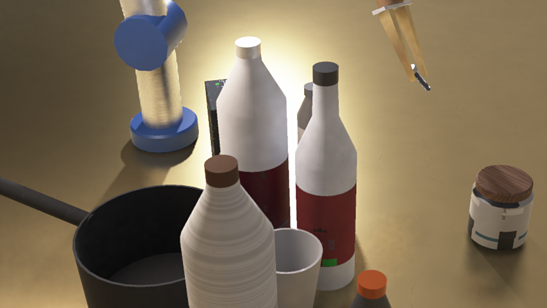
Say which is more distant from the camera: the bolt at pixel (420, 78) or the cup at pixel (295, 258).
[A] the cup
[B] the bolt
B

Is pixel (467, 41) or is the jar at pixel (500, 207) the farther one from the camera?
[A] pixel (467, 41)
[B] the jar at pixel (500, 207)
A

Estimate how far from the lens the pot at pixel (125, 243) is.
[A] 99.1 centimeters
[B] 139.7 centimeters
A

Need depth of pixel (404, 266) from the camera.
[A] 99.0 centimeters
[B] 186.0 centimeters
A

